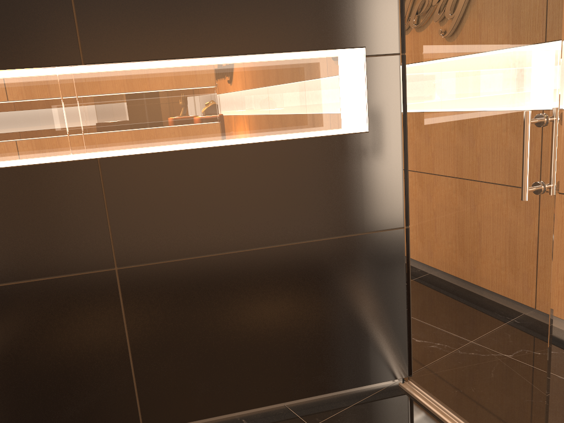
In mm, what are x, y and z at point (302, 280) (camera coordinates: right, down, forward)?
(106, 355, 2508)

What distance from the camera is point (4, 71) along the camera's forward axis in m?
2.03

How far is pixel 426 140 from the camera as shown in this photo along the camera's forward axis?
2298mm

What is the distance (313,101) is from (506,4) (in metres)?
0.90

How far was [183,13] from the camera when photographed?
213 centimetres

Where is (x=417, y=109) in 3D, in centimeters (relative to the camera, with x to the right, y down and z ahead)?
(64, -48, 233)

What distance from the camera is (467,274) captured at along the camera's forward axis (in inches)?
86.1

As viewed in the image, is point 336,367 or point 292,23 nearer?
point 292,23

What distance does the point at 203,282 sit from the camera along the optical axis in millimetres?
2395

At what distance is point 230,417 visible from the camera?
2.63m

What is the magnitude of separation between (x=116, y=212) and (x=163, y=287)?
425 millimetres

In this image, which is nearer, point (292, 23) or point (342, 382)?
point (292, 23)

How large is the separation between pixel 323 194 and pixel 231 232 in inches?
19.3

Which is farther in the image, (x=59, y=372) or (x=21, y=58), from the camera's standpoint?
(x=59, y=372)

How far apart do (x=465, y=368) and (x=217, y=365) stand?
121 cm

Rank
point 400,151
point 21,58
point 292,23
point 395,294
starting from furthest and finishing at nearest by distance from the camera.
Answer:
point 395,294 → point 400,151 → point 292,23 → point 21,58

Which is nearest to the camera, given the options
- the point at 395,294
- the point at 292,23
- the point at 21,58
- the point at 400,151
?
the point at 21,58

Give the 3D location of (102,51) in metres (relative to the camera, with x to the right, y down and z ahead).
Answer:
(-0.77, -0.68, 2.09)

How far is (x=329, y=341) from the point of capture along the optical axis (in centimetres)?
261

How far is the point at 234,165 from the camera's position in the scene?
91.1 inches

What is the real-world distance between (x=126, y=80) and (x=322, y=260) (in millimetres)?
1268

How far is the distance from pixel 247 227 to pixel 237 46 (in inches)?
33.2

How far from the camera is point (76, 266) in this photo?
225cm
